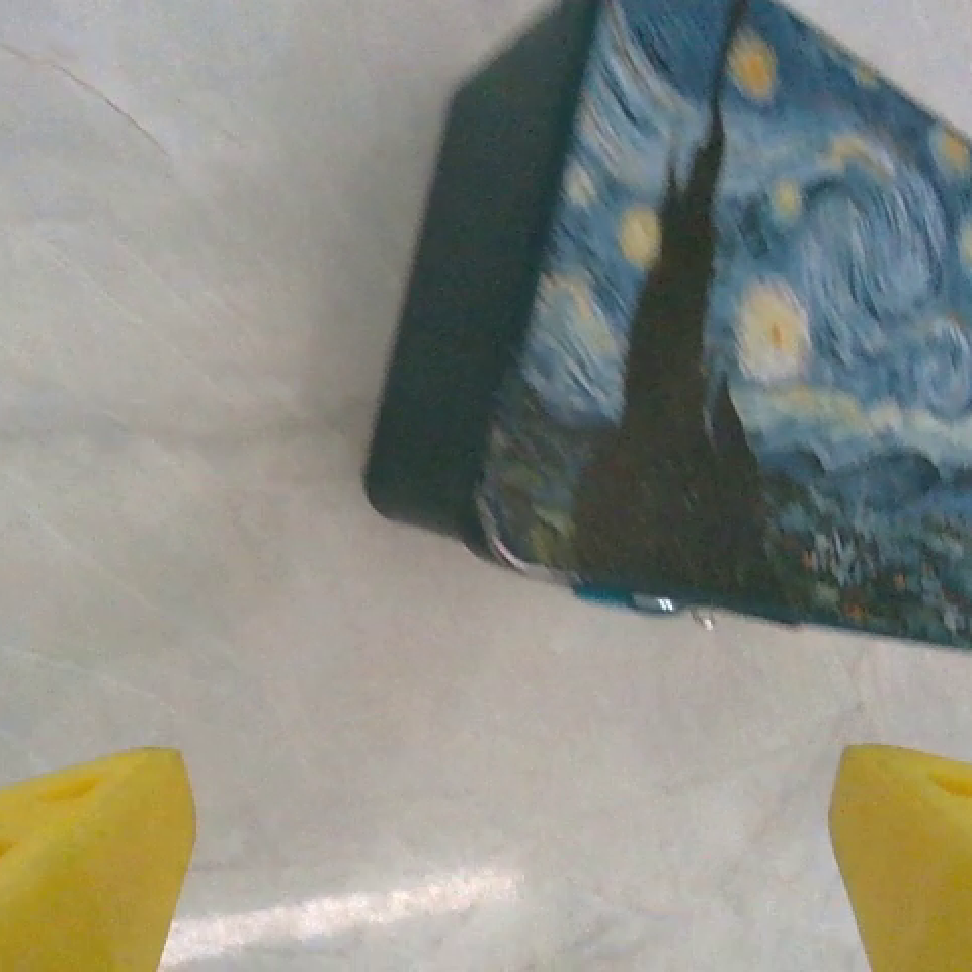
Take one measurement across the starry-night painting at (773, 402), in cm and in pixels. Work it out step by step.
Actual size ≈ 12.7 cm
Edges: (734, 607), (841, 48)
Size in the image = √((841 - 734)² + (607 - 48)²) = 569 px
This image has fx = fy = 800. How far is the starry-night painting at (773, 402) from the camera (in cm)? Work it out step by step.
Depth = focal length · actual size / size in the image = 800 · 12.7 / 569 = 17.9 cm
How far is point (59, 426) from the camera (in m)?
0.174
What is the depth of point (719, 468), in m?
0.167
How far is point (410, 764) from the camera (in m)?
0.221
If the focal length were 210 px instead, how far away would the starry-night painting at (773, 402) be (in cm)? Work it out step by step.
Depth = focal length · actual size / size in the image = 210 · 12.7 / 569 = 4.7 cm
